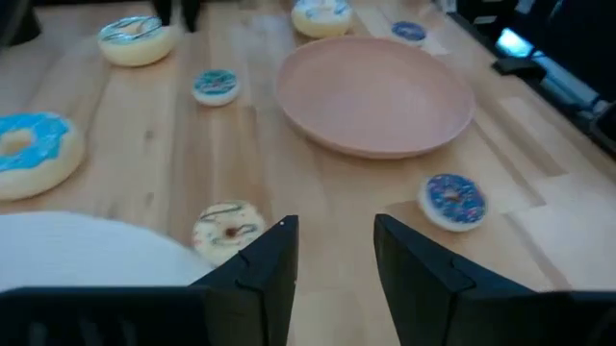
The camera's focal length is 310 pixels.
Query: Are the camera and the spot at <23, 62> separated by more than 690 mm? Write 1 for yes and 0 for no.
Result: 0
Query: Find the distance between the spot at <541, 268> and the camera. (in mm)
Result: 212 mm
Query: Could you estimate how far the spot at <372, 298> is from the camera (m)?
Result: 0.196 m
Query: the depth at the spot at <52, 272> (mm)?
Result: 196 mm
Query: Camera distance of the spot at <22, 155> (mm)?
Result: 226 mm
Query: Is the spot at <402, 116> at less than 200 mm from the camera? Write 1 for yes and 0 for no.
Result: 0
